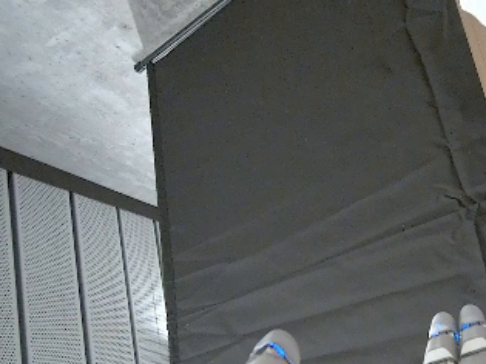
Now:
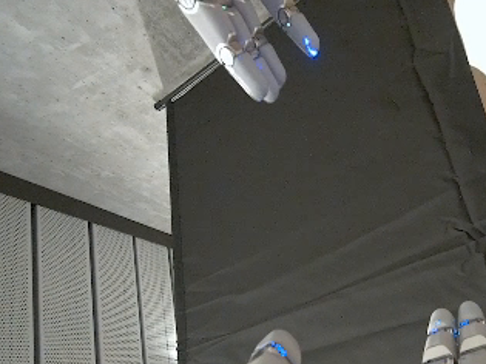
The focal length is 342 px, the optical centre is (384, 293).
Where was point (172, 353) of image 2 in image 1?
[161, 327]
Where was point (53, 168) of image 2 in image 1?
[28, 134]
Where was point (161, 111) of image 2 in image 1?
[141, 74]
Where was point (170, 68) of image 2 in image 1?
[150, 26]
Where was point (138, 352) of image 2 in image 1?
[126, 327]
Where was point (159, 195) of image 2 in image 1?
[143, 164]
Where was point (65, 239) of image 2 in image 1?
[46, 210]
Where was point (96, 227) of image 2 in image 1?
[78, 197]
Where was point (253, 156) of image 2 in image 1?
[240, 121]
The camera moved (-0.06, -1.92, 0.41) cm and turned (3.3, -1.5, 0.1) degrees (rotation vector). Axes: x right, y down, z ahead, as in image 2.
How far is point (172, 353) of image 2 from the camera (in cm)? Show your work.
Same point in image 1: (161, 327)
Lens distortion: small
Corrected for the turn = (161, 327) rotated by (-3.3, 1.5, -0.1) degrees = (172, 347)
Disparity in y = 347 − 353 = -6 px, too small to triangulate
Estimated depth ≈ 166.5 cm
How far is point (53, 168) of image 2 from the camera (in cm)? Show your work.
Same point in image 1: (28, 134)
Lens distortion: small, but non-square pixels can throw off triangulation
Estimated depth ≈ 124.2 cm
